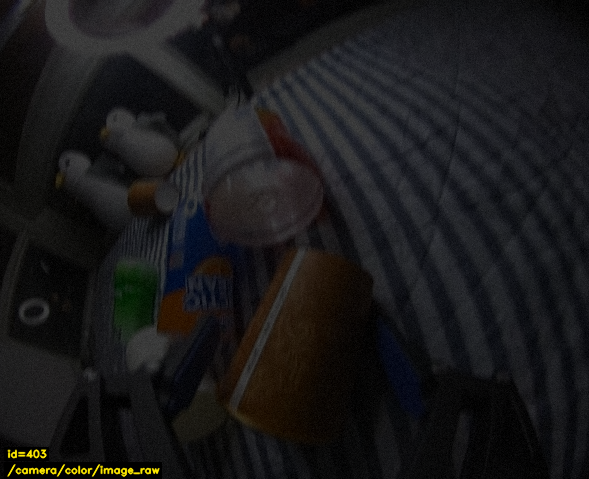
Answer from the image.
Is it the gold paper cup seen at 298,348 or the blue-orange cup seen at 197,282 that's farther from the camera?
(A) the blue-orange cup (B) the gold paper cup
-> A
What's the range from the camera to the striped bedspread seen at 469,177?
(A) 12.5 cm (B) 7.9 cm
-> A
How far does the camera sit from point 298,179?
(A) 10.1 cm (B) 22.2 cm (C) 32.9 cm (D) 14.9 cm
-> D
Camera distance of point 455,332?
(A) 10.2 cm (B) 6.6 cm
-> A
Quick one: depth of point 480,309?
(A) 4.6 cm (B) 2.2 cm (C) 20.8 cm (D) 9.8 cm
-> D
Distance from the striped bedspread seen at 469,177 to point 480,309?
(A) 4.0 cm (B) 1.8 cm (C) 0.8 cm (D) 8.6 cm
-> D
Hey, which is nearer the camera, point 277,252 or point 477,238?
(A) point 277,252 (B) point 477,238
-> B
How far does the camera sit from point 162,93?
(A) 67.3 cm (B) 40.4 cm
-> B
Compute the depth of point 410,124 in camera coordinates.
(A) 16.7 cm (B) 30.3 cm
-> A
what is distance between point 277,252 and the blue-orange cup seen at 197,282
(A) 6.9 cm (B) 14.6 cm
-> A
